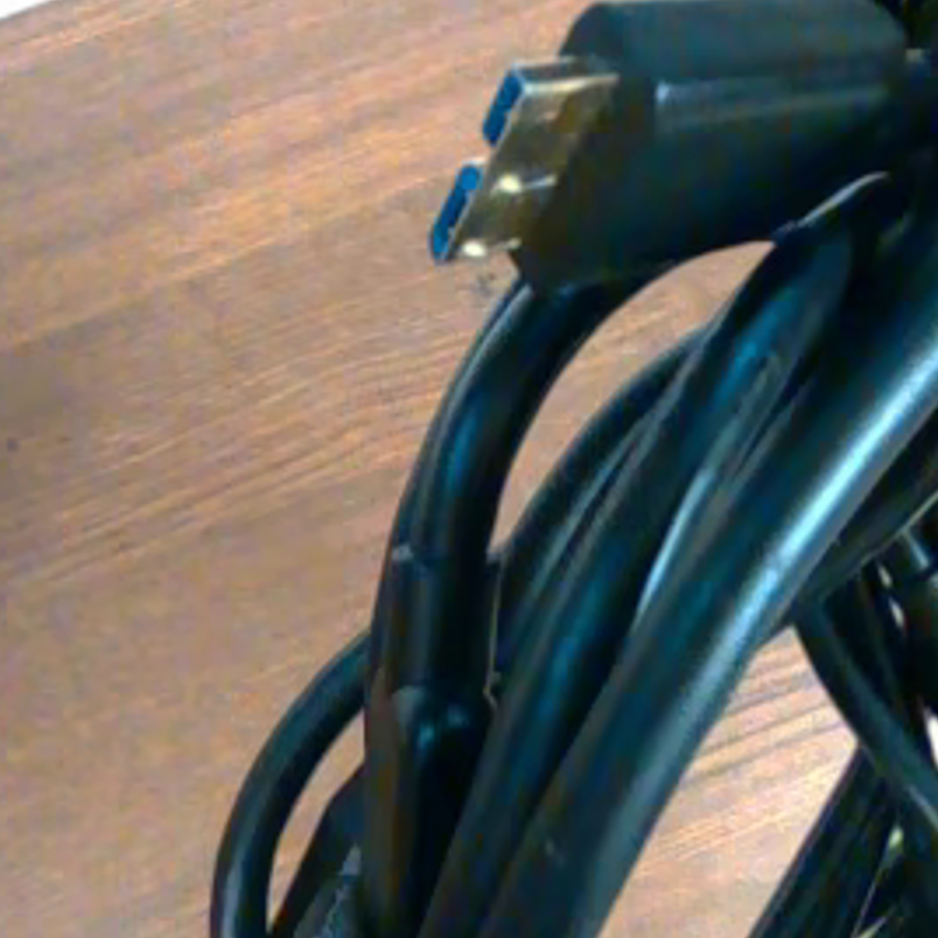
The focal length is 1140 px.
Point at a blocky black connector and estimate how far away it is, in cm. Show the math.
Location: (715, 106)
Endpoints: (668, 3), (724, 245)
Span in pixels = √((724 − 668)² + (245 − 3)²) = 248 px
Actual span ≈ 1.6 cm
Distance from the camera = focal length × actual span ÷ span in pixels = 1140 × 1.6 ÷ 248 = 7.4 cm
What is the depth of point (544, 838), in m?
0.07
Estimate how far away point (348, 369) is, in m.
0.47
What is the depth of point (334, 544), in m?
0.46
